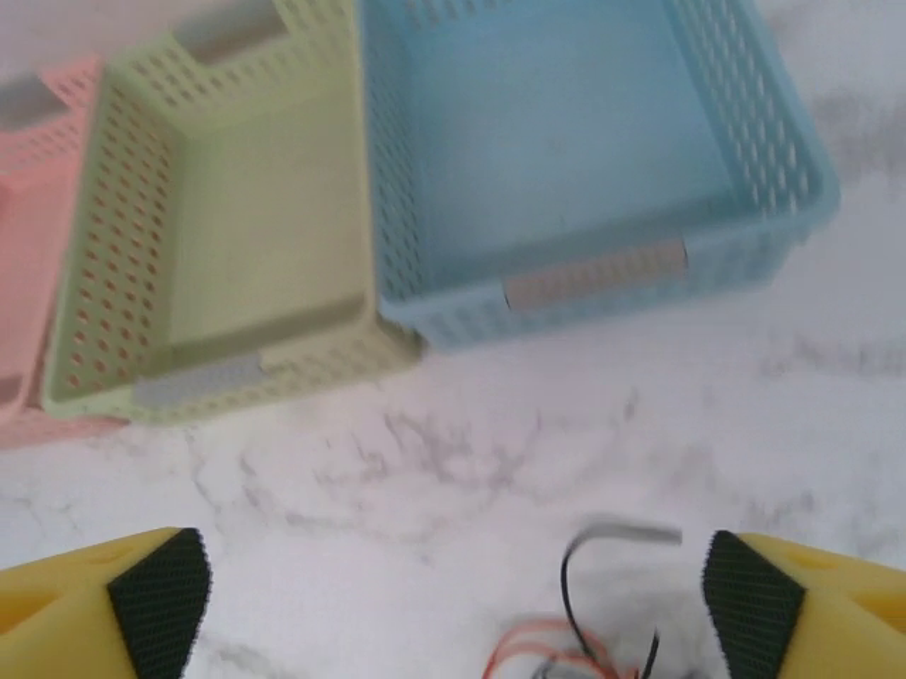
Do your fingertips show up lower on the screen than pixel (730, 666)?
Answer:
No.
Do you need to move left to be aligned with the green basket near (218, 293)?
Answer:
Yes.
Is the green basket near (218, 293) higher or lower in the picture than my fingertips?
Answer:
Higher.
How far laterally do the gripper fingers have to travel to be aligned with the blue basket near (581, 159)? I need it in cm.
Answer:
right 8.0
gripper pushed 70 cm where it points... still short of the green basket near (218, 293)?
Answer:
No.
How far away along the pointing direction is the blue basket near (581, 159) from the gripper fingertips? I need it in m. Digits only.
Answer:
0.309
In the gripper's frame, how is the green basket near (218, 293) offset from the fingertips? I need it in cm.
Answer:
left 17.6 / down 7.4 / forward 31.6
